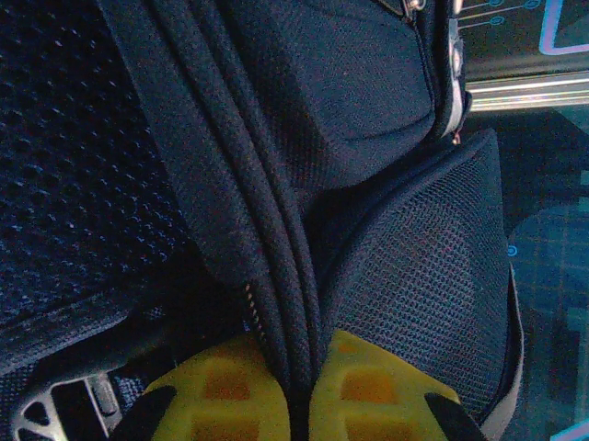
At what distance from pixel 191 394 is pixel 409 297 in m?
0.074

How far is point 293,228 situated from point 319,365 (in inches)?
1.08

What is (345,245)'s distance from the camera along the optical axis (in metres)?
0.094

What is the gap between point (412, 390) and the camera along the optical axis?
0.063 metres

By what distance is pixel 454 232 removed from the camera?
0.123m

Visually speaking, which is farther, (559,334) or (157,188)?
(559,334)

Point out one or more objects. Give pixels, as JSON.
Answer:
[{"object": "backpack", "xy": [386, 92]}]

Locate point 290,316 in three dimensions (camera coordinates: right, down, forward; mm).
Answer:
(-1, 18, 68)

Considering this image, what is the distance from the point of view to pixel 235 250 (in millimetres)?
63

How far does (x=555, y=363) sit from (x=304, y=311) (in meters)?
0.646

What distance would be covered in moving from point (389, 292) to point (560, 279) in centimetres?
59.8

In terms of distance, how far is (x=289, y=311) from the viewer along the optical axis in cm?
6.8

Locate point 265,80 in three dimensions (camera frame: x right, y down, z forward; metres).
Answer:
(-0.006, -0.027, 0.070)

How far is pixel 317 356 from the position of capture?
7.3 cm

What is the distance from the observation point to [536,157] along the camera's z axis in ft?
1.975

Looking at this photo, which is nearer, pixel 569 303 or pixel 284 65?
pixel 284 65

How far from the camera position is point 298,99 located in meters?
0.073

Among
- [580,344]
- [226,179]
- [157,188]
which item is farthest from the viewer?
[580,344]
